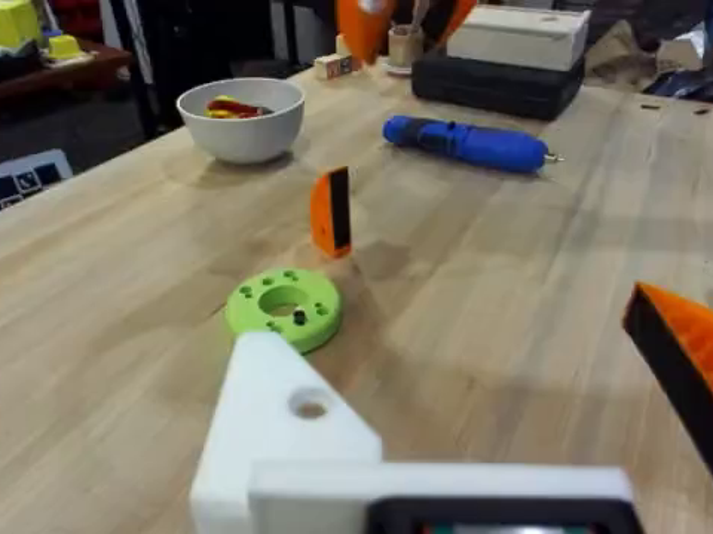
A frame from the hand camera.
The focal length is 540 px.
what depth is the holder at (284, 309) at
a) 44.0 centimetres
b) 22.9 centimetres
a) 44.0 centimetres

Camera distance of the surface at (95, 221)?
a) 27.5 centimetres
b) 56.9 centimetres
b) 56.9 centimetres

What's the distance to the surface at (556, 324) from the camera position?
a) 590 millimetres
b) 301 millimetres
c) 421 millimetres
c) 421 millimetres

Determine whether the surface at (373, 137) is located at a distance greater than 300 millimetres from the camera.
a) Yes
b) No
a) Yes

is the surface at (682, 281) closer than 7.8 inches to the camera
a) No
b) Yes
a) No

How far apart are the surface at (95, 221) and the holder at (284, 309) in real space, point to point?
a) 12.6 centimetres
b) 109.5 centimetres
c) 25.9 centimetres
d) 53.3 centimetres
c) 25.9 centimetres

